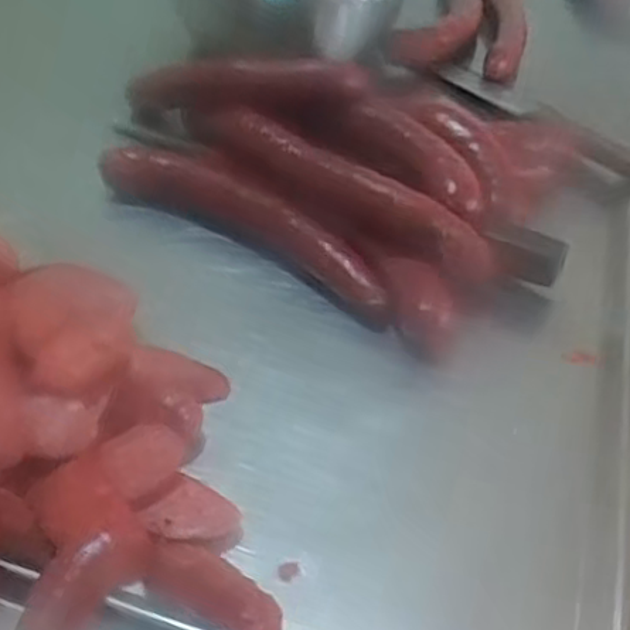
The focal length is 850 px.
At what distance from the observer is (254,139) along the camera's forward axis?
0.636 meters

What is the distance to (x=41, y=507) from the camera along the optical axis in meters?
0.401

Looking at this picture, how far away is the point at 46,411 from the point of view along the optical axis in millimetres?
431

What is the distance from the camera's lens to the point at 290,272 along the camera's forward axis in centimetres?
59.8

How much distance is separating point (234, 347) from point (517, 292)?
20.1cm

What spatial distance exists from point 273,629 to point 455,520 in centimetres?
13.6

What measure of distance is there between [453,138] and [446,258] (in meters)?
0.126

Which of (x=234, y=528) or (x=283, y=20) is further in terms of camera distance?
(x=283, y=20)

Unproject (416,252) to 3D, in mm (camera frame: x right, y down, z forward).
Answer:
(68, -42, 577)

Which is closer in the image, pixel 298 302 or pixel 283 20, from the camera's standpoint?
pixel 298 302

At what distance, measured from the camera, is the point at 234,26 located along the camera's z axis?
0.822 meters

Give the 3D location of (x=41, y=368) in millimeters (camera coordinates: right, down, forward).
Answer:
(-148, 29, 450)

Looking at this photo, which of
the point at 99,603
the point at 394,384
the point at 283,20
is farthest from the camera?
the point at 283,20

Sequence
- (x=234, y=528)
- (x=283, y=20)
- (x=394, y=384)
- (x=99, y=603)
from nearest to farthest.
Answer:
(x=99, y=603) → (x=234, y=528) → (x=394, y=384) → (x=283, y=20)

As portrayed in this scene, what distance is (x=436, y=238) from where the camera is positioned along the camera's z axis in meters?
0.577

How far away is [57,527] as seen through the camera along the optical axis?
39.7 cm

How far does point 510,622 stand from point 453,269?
0.230 meters

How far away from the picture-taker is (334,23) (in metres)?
0.797

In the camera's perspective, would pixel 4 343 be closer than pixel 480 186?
Yes

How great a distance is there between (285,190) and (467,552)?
0.283 m

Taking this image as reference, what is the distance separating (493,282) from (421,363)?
0.086 m

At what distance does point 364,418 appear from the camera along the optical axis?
1.667ft

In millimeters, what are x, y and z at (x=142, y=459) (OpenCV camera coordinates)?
(-90, 75, 433)
